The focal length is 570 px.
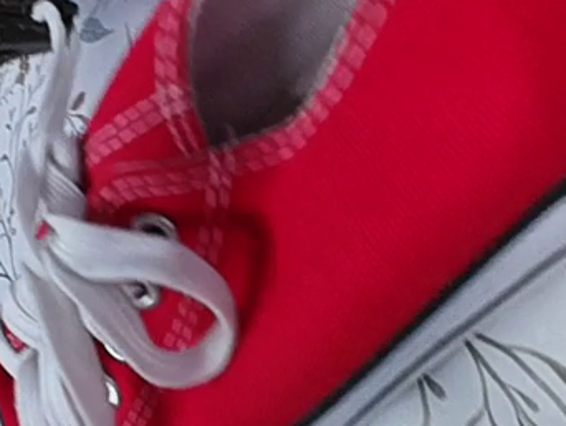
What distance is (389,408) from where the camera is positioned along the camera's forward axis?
115mm

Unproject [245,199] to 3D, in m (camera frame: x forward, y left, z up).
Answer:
(0.096, 0.006, 0.002)

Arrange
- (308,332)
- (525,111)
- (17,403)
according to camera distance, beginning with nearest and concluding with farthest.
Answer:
(525,111), (308,332), (17,403)

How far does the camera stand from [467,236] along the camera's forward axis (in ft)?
0.244

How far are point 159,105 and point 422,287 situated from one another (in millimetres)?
50

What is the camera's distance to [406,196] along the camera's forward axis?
78 millimetres

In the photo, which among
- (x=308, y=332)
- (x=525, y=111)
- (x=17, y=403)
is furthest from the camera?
(x=17, y=403)

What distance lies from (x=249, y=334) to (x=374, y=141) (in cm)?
4.0

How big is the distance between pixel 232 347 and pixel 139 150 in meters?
0.038

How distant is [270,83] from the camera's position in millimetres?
90

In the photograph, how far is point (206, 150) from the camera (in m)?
0.094

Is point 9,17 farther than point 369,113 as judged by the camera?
Yes

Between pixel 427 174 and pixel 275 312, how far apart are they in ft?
0.113

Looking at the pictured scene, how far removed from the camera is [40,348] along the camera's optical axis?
0.124m

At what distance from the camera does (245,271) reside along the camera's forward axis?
96 mm

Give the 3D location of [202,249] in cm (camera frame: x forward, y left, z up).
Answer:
(10.0, 1.4, -0.6)

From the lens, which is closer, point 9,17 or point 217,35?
point 217,35

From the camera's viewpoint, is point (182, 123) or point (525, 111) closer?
point (525, 111)

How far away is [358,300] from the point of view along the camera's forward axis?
83 mm

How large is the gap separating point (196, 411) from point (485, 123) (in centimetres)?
7.4

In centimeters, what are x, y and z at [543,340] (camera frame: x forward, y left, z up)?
(9.7, -4.9, -2.3)

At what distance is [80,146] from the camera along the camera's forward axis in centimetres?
10.4

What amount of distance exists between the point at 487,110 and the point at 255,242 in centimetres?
4.4
